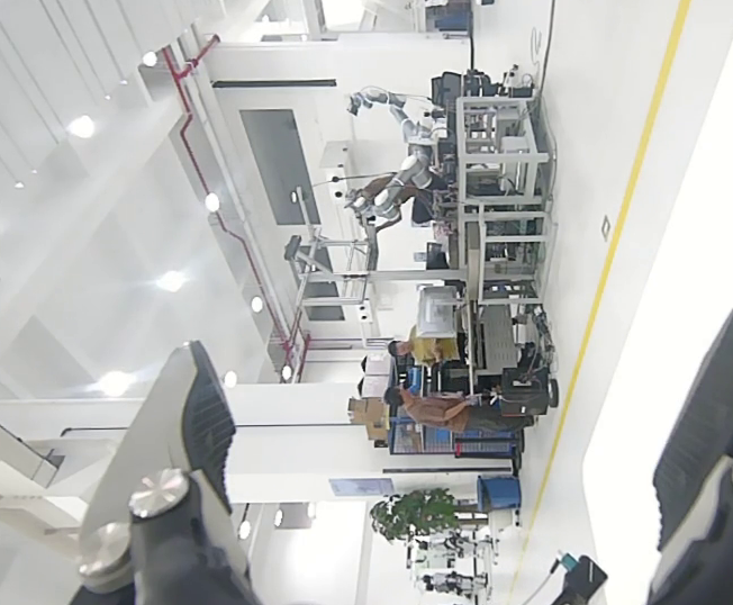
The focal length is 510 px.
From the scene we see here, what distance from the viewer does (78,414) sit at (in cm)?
613.9

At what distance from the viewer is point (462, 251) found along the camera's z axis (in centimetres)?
470.4

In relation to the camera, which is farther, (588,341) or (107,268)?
(107,268)

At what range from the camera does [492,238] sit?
4.342 meters

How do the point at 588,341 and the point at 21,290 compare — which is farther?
the point at 21,290

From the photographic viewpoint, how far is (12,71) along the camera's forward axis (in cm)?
415.6

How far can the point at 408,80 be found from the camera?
689.8cm

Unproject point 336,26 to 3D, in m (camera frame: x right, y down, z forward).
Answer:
(-0.332, -3.773, 7.033)

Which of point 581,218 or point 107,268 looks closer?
point 581,218

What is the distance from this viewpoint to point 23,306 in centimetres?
513.2

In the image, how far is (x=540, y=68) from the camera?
454.7cm

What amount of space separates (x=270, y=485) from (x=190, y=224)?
3637 millimetres

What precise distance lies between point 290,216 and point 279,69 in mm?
2093

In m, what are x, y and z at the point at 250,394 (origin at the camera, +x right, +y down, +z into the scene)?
(-1.461, 1.223, 6.982)

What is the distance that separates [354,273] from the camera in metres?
5.277

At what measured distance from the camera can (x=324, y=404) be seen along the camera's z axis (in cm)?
668.4

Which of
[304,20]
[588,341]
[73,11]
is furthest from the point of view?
[304,20]

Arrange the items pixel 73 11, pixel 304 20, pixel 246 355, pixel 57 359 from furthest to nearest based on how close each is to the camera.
1. pixel 246 355
2. pixel 304 20
3. pixel 57 359
4. pixel 73 11

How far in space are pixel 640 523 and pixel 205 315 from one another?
291.90 inches

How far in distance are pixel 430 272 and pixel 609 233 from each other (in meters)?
2.507

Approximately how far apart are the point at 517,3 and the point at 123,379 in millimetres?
6129

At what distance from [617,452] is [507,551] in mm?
6507

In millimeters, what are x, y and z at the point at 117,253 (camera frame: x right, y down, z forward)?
(-2743, -553, 6262)
